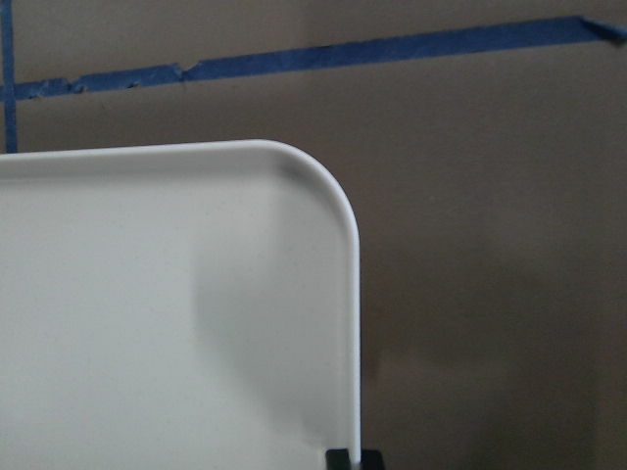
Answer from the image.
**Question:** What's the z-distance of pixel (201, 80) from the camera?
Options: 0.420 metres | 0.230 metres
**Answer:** 0.230 metres

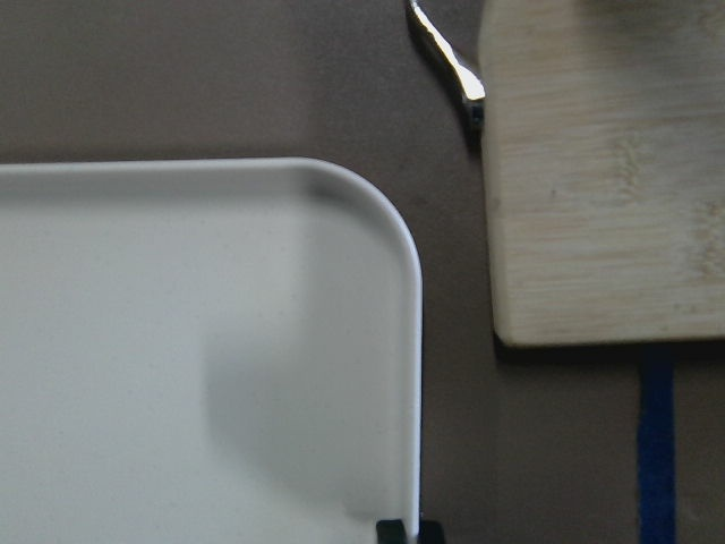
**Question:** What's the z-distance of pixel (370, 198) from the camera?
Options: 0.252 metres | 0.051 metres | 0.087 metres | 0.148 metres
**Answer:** 0.148 metres

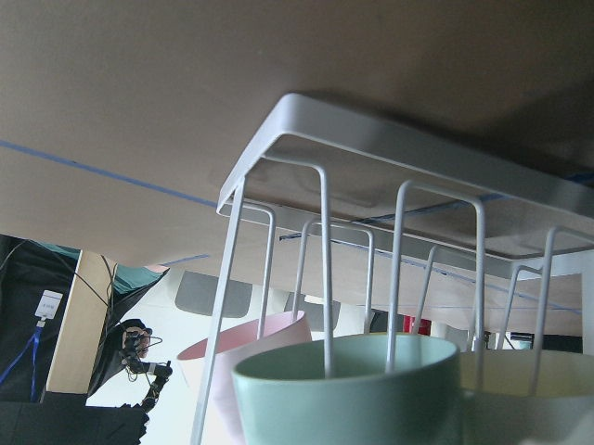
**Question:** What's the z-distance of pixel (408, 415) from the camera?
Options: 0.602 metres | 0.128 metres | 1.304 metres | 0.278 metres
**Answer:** 0.128 metres

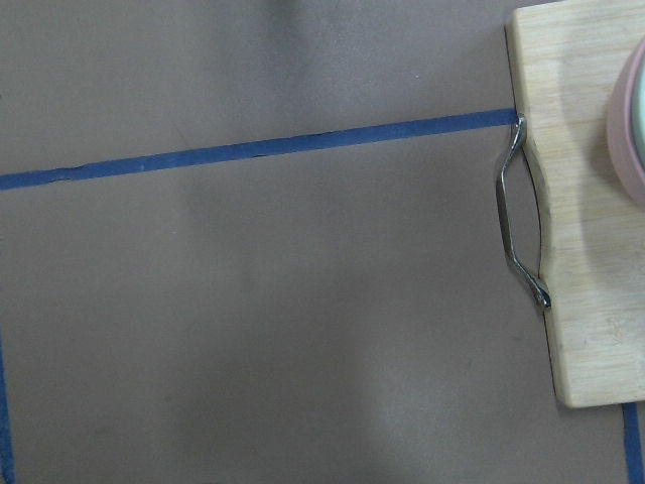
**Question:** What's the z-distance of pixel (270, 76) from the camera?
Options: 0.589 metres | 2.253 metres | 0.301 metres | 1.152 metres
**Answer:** 0.301 metres

